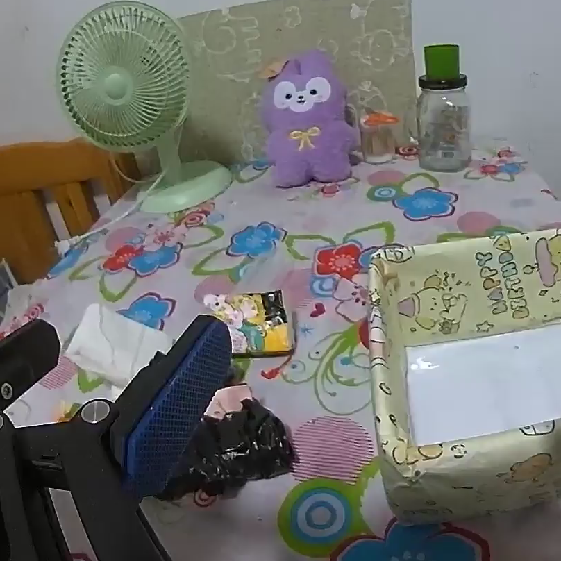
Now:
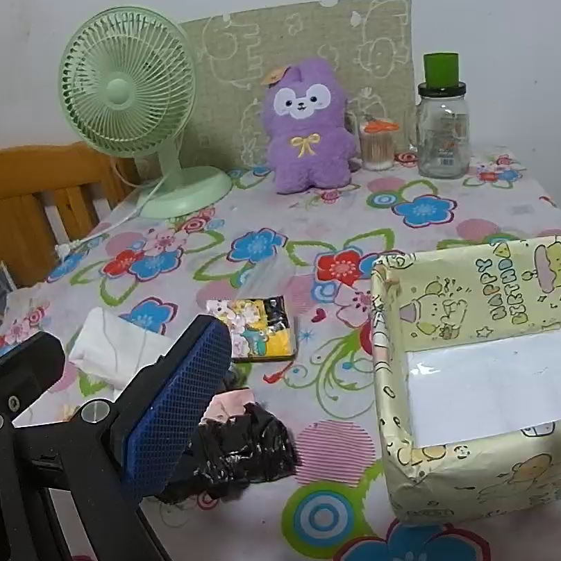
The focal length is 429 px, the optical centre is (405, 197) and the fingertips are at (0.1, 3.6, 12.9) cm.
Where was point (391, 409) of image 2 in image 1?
[387, 407]
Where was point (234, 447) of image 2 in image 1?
[230, 444]
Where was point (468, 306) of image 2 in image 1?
[468, 300]
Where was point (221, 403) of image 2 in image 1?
[218, 399]
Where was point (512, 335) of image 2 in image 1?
[513, 329]
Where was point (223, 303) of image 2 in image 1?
[221, 298]
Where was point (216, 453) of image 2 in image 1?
[213, 449]
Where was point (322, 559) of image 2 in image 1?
[319, 557]
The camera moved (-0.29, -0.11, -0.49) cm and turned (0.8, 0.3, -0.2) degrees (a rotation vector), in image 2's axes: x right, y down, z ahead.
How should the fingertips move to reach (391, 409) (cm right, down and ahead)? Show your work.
In image 1: (387, 407)
Lens distortion: too large to triangulate
Estimated depth ≈ 17.5 cm
Right of the camera ≈ -0.6 cm
Down from the camera ≈ 9.5 cm
From the fingertips = (right, down, depth) − fingertips = (-0.6, 9.5, 17.5) − (0.1, 3.6, 12.9) = (-0.7, 5.9, 4.6) cm
If I closed now, would that point be between the fingertips? no
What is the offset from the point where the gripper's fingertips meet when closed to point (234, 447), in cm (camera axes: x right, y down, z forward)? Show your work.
In image 1: (230, 444)
Lens distortion: too large to triangulate
Estimated depth ≈ 21.5 cm
Right of the camera ≈ -10.5 cm
Down from the camera ≈ 15.3 cm
From the fingertips = (right, down, depth) − fingertips = (-10.5, 15.3, 21.5) − (0.1, 3.6, 12.9) = (-10.6, 11.7, 8.6) cm
If I closed now, would that point be between the fingertips? no
